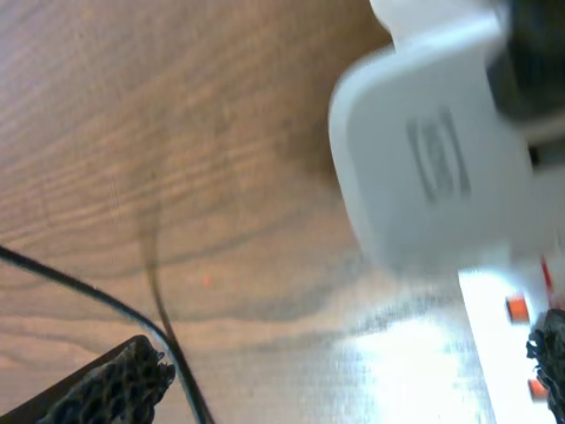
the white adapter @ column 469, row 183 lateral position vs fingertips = 25 mm to the right
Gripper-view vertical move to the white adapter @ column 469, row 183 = up
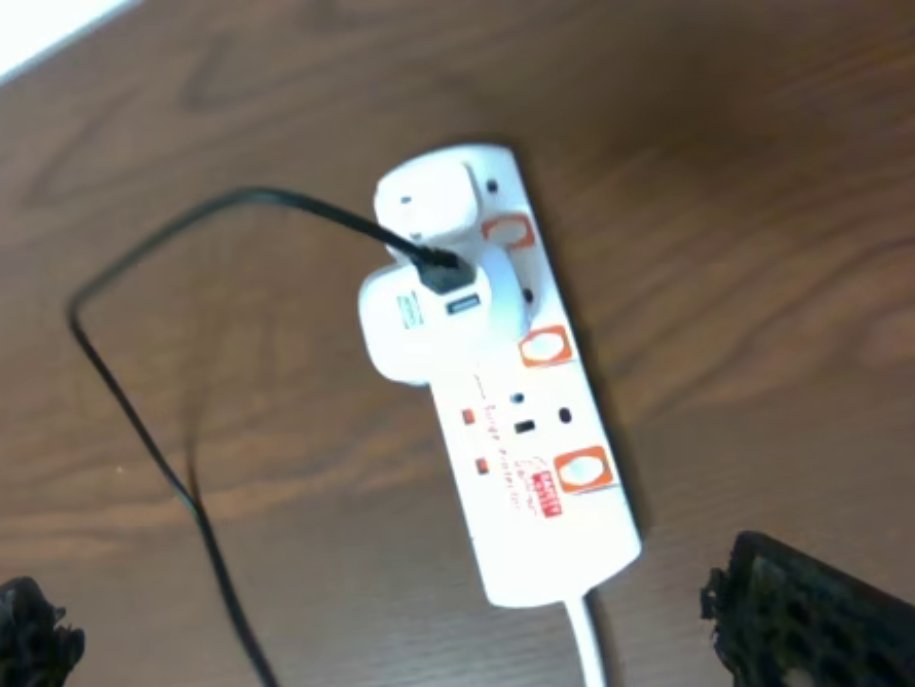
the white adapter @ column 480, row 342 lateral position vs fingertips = 46 mm to the right
